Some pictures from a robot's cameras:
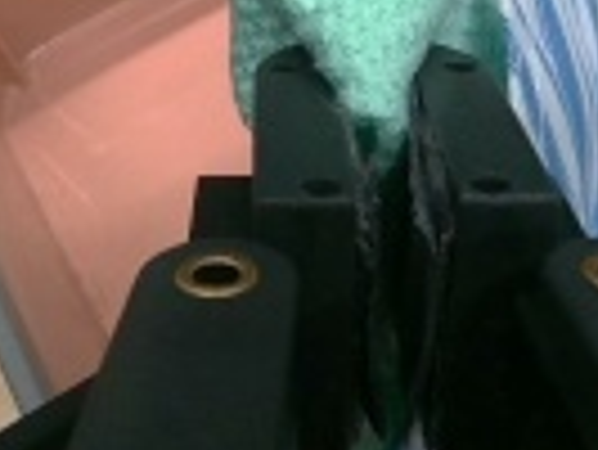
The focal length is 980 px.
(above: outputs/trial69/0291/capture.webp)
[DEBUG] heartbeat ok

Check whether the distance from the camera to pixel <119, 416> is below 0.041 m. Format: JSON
{"value": false}
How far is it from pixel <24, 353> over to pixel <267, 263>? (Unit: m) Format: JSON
{"value_m": 0.102}
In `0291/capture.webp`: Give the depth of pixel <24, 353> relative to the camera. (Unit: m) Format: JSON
{"value_m": 0.168}
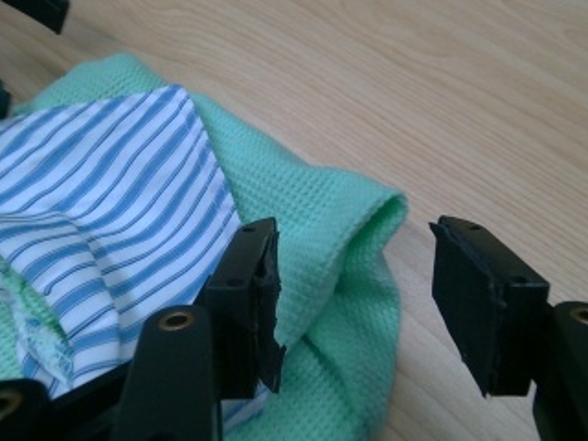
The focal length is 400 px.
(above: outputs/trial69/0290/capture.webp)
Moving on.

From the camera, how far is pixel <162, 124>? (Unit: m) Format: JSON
{"value_m": 0.148}
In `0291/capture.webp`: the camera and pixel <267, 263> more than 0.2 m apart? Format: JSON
{"value": false}
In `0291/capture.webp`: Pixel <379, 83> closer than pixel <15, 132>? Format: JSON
{"value": true}
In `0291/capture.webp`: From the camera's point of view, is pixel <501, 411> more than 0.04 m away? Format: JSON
{"value": true}
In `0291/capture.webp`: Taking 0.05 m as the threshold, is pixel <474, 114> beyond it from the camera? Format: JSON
{"value": true}
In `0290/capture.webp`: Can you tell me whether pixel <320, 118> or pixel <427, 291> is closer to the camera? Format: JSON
{"value": "pixel <427, 291>"}
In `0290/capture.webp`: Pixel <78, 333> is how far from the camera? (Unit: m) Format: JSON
{"value_m": 0.095}
